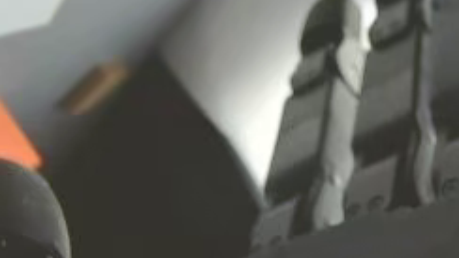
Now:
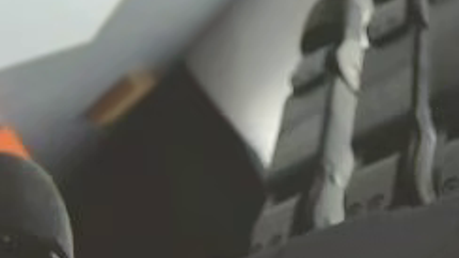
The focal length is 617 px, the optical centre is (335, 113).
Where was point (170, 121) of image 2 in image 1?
[149, 114]
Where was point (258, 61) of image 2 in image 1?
[228, 50]
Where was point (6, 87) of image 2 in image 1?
out of view
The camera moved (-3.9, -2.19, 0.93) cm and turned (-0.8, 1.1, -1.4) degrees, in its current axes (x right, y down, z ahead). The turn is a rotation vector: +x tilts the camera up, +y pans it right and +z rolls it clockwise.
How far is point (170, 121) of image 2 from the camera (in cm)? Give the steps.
Same point in image 1: (149, 114)
Lens distortion: small
With the camera's turn undone = (149, 114) rotated by (0.8, -1.1, 1.4) degrees = (136, 101)
Shift in x = 136 − 170 = -34 px
Pixels from centre = 136 − 335 = -199 px
Depth = (focal length × move right − pixels from centre × move ahead) / shift = (617 × (-3.9) − (-199) × 0.93) / (-34) = (-2406.3 − (-185.07)) / (-34) = -2221.23 / (-34) = 65.3 cm
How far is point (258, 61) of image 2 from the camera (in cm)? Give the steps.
Same point in image 1: (228, 50)
Lens distortion: small
With the camera's turn undone = (228, 50) rotated by (0.8, -1.1, 1.4) degrees = (217, 38)
Shift in x = 217 − 258 = -41 px
Pixels from centre = 217 − 335 = -118 px
Depth = (focal length × move right − pixels from centre × move ahead) / shift = (617 × (-3.9) − (-118) × 0.93) / (-41) = (-2406.3 − (-109.74)) / (-41) = -2296.56 / (-41) = 56.0 cm
